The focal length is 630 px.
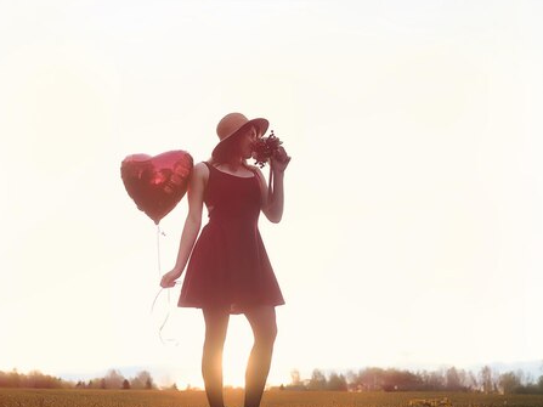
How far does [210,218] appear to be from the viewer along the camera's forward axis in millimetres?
6049

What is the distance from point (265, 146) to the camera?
5.87 metres

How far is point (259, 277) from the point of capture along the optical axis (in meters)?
5.74

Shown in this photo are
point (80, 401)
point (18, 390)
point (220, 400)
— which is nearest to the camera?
point (220, 400)

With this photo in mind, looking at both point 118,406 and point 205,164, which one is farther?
point 118,406

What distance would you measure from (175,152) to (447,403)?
7.25 meters

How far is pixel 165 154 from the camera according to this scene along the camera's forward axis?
604 centimetres

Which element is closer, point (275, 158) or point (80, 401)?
point (275, 158)

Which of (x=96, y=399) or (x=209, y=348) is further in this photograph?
(x=96, y=399)

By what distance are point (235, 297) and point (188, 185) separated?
3.90ft

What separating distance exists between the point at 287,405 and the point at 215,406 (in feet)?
23.7

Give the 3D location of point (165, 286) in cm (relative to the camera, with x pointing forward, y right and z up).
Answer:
(573, -97, -76)

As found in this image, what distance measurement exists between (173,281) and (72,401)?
8133 mm

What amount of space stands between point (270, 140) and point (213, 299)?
1568 millimetres

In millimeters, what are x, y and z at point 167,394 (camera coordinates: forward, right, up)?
(21971, -3702, -6752)

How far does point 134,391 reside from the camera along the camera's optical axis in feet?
83.1

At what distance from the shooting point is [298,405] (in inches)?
482

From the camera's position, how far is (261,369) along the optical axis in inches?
220

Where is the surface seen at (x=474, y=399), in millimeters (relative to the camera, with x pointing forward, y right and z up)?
(16878, 5515, -5318)

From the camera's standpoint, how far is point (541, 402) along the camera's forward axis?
15.1 meters

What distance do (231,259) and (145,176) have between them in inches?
46.1

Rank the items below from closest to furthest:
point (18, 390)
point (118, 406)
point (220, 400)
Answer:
point (220, 400) < point (118, 406) < point (18, 390)

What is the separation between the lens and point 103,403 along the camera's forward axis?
37.3ft
